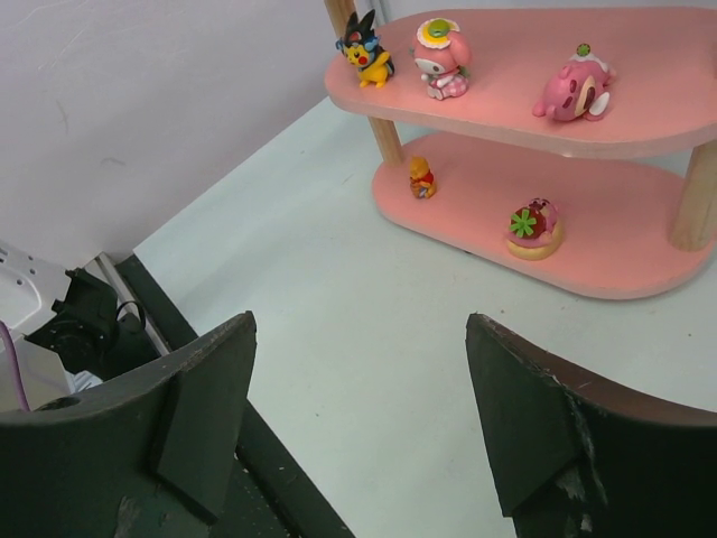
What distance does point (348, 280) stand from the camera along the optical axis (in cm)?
54.0

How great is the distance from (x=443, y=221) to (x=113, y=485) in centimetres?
47.4

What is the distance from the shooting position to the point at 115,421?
0.218 ft

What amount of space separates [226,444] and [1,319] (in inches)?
17.23

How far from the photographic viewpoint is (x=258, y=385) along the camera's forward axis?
1.605ft

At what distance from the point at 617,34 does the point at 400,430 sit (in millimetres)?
381

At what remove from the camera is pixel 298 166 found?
0.740 m

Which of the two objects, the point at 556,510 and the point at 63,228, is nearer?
the point at 556,510

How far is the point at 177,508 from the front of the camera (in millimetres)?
87

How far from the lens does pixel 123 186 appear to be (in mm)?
748

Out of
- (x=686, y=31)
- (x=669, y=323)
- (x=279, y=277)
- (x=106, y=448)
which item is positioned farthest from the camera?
(x=279, y=277)

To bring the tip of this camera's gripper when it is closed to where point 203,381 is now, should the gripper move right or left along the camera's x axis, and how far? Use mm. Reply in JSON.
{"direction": "left", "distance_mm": 36}

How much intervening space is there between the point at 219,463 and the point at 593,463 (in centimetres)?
8.8

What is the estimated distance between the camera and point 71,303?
0.453 meters

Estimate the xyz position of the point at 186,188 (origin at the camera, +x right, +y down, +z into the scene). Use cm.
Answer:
(-33.2, -15.6, 82.0)

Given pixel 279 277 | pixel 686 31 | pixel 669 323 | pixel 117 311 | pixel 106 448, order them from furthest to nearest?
1. pixel 279 277
2. pixel 117 311
3. pixel 669 323
4. pixel 686 31
5. pixel 106 448

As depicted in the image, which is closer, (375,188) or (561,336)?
(561,336)

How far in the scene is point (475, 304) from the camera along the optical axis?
0.461 metres

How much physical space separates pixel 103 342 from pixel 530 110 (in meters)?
0.478

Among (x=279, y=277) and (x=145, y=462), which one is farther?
(x=279, y=277)

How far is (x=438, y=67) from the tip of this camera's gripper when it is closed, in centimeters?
27.0

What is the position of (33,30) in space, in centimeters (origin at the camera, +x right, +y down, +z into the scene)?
(-44.9, -32.7, 59.0)

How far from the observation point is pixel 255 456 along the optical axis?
1.449 ft

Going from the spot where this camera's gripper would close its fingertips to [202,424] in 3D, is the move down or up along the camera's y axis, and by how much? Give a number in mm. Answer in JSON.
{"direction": "down", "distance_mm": 18}

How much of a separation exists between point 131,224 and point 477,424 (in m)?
0.691

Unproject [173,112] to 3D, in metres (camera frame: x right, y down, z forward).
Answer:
(-0.326, -0.273, 0.745)

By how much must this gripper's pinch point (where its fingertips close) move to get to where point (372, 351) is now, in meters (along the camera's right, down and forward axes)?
(0.011, 0.068, 0.318)
